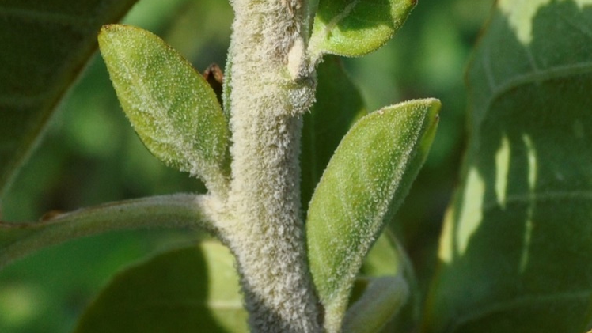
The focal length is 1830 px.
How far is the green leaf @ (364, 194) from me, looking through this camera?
151 mm.

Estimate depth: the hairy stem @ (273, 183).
152 mm.

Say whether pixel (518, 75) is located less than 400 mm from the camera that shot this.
Yep.

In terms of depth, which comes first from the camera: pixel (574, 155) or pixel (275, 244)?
Pixel (275, 244).

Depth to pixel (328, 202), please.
152 mm.

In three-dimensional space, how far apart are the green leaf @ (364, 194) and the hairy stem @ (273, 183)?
8 mm.

